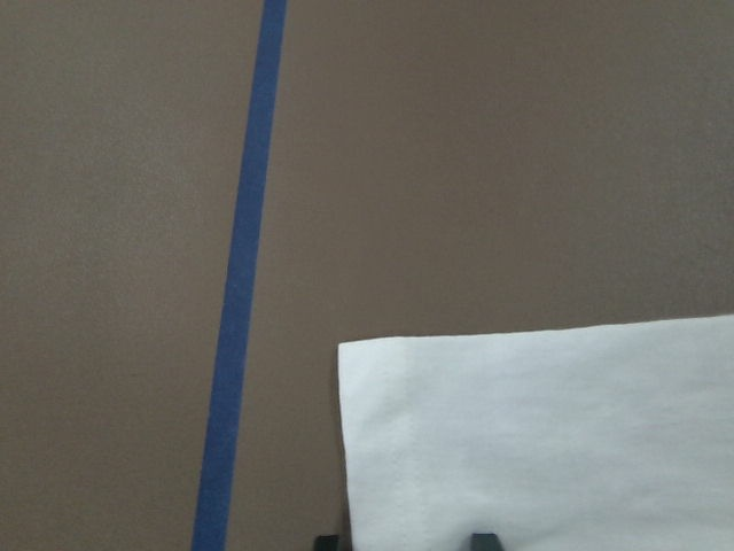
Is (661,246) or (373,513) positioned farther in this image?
(661,246)

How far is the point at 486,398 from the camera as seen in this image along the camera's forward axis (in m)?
0.164

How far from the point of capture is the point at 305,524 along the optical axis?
156 millimetres

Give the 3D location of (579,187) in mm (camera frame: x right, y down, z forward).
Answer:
(75, -32, 189)

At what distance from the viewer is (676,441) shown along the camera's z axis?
0.157 metres

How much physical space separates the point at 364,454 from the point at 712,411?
0.105 meters

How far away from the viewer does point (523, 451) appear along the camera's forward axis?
158 mm

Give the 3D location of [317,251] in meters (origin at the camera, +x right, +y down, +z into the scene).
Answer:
(-0.018, -0.009, 0.186)

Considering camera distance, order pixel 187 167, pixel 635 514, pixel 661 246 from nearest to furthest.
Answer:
pixel 635 514, pixel 661 246, pixel 187 167

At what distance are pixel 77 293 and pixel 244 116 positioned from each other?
89 millimetres

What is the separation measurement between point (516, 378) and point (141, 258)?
0.439ft

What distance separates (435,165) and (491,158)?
0.067ft

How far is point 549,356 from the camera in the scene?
0.168m

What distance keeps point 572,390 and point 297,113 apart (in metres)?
0.140

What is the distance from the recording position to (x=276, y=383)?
0.170 m

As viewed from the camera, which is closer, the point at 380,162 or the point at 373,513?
the point at 373,513

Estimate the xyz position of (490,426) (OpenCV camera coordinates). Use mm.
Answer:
(37, 45, 161)

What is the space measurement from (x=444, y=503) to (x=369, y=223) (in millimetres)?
94

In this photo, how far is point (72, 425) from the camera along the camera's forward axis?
17.0cm

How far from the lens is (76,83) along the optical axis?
219 mm

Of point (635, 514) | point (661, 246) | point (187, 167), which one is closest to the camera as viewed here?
point (635, 514)

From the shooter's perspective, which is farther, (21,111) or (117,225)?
(21,111)

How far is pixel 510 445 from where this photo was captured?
159mm
